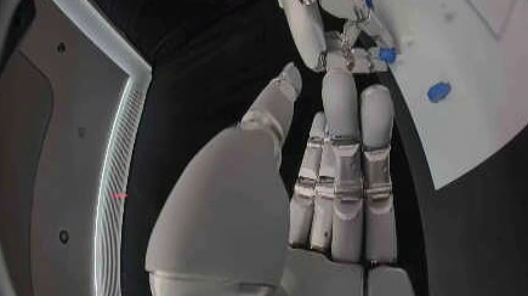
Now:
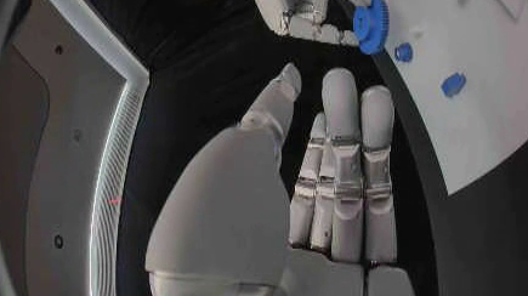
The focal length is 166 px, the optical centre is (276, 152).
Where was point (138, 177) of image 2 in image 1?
[142, 172]
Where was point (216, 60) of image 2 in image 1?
[218, 56]
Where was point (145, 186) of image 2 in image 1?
[148, 181]
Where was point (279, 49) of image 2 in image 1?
[280, 46]
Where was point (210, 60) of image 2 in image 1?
[212, 56]
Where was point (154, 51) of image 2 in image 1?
[156, 47]
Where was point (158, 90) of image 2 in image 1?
[160, 86]
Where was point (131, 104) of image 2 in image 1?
[134, 101]
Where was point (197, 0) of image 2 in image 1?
out of view
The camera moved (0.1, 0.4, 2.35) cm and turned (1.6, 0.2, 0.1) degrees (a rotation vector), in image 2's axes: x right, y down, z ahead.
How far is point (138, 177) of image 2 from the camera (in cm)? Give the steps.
Same point in image 1: (142, 172)
Lens distortion: too large to triangulate
Estimated depth ~ 92.8 cm
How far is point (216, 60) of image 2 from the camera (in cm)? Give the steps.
Same point in image 1: (218, 56)
Lens distortion: too large to triangulate
Estimated depth ~ 110.0 cm
